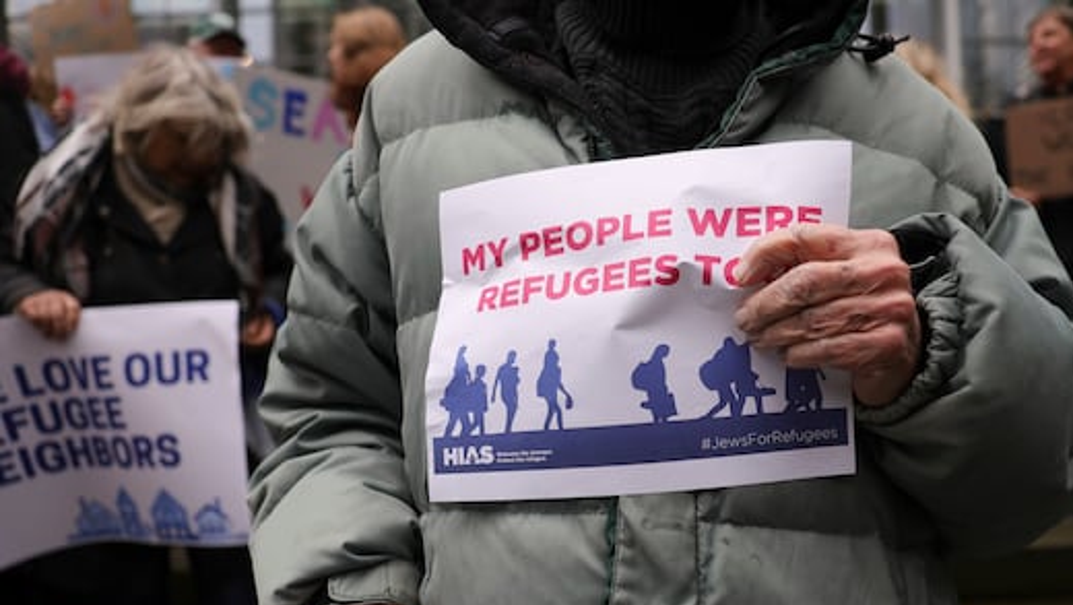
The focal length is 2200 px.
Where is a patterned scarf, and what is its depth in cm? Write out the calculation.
Position in the image: (77, 193)
Endpoints: (17, 201), (250, 226)
Size in the image = √((250 - 17)² + (226 - 201)²) = 234 px
Real size ≈ 31.0 cm
Depth = focal length × real size / size in the image = 2200 × 31.0 / 234 = 291.5 cm
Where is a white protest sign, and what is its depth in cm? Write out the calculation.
Position in the image: (624, 331)
Endpoints: (426, 409), (847, 219)
Size in the image = √((847 - 426)² + (409 - 219)²) = 462 px
Real size ≈ 33.2 cm
Depth = focal length × real size / size in the image = 2200 × 33.2 / 462 = 158.1 cm
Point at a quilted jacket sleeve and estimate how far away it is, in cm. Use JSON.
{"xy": [333, 430], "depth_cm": 171.0}
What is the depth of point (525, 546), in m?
1.589
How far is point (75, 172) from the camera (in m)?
2.895
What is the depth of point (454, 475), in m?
1.614
